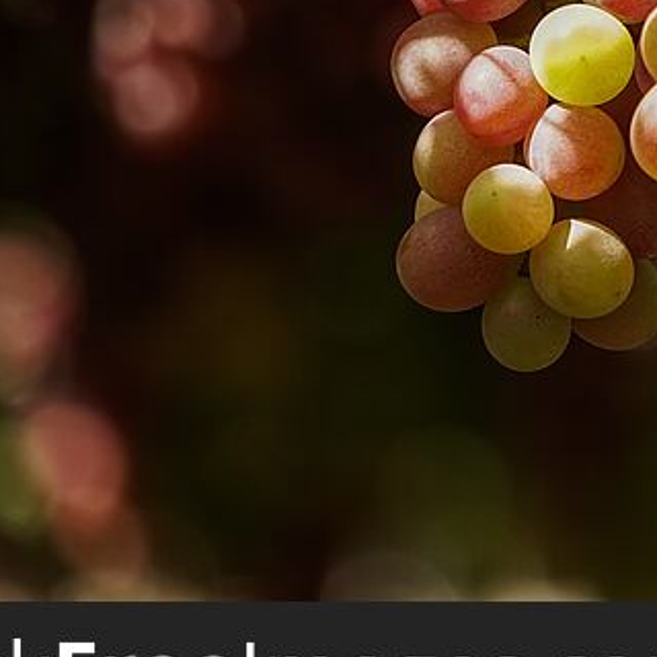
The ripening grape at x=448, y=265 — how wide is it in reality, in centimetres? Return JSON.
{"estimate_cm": 1.8}

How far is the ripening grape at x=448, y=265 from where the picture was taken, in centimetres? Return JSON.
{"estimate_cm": 50.3}

